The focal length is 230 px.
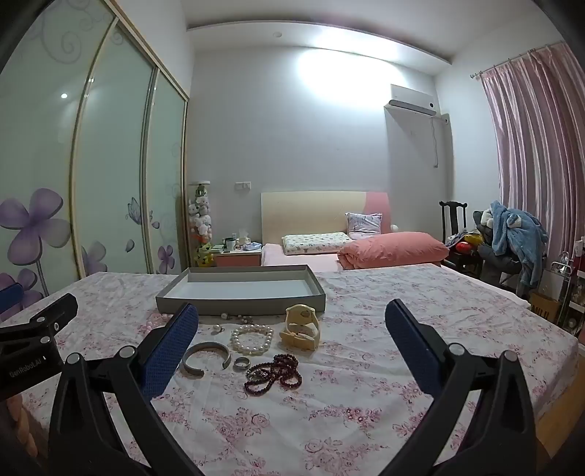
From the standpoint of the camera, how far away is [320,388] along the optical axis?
207 mm

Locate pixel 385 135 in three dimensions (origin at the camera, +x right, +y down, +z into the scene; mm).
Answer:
(1156, -1272, 2438)

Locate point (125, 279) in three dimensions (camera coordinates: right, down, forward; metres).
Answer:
(-0.497, 0.124, 0.529)

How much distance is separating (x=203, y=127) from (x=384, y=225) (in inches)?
93.40

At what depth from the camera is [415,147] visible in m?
2.500

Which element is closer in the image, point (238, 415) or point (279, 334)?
point (238, 415)

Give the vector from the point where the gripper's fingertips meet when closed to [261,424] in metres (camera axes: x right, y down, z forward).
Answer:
(-0.029, 0.137, 0.026)

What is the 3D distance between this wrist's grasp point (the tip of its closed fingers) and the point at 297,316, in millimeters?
232

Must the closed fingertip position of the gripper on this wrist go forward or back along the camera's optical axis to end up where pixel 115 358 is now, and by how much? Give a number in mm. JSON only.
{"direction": "back", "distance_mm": 78}

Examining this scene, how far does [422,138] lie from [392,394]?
127.56 inches

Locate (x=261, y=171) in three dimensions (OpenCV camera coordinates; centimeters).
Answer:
(-33.2, -72.3, 236.0)

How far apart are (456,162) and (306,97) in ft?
7.224

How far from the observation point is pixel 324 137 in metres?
2.371

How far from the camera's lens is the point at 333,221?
95.69 inches

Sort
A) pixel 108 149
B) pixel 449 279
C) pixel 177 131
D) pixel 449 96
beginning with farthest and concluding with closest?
1. pixel 449 96
2. pixel 177 131
3. pixel 108 149
4. pixel 449 279

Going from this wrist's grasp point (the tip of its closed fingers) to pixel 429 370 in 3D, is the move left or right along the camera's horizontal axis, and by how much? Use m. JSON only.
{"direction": "right", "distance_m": 0.046}

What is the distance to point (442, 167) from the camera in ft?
8.468

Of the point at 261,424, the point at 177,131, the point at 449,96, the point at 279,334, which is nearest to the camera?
the point at 261,424

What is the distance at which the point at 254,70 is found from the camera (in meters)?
2.167

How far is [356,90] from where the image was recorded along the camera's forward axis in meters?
2.319

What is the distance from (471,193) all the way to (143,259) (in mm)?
3619

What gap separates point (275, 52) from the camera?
214.7 centimetres

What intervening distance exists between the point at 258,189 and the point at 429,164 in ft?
7.549

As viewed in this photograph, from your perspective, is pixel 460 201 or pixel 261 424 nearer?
pixel 261 424

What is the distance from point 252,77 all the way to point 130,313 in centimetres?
277.7

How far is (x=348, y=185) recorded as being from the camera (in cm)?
247.1

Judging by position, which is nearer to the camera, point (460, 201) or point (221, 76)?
point (221, 76)
